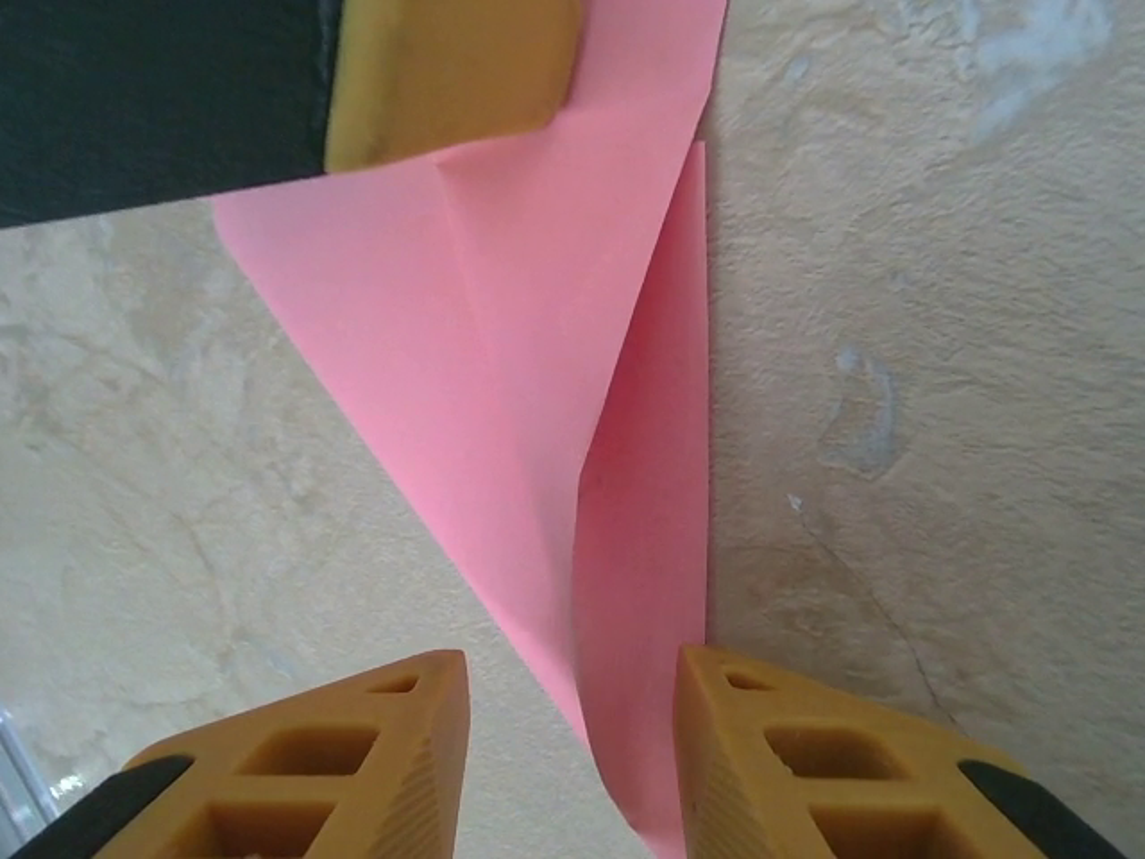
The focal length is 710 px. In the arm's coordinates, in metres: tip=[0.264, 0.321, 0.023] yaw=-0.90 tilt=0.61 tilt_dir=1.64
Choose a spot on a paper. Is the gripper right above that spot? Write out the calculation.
Paper: at (455, 290)
Spot straight below the gripper: (615, 644)
Offset right in the image ≈ -0.028 m
Offset up in the image ≈ 0.053 m
Image right, in the arm's axes = (cos(yaw), sin(yaw)) = (cos(-0.90), sin(-0.90)) = (0.622, -0.783)
Image up, in the arm's axes = (-sin(yaw), cos(yaw)) = (0.783, 0.622)
Move = offset right * image right + offset up * image up = -0.028 * (0.622, -0.783) + 0.053 * (0.783, 0.622) = (0.024, 0.055) m
Goal = tip + move = (0.264, 0.321) + (0.024, 0.055) = (0.288, 0.376) m
Distance to move = sqrt(0.024^2 + 0.055^2) = 0.060 m
Lined up (within 0.02 m)? 0.060 >= 0.02, so no
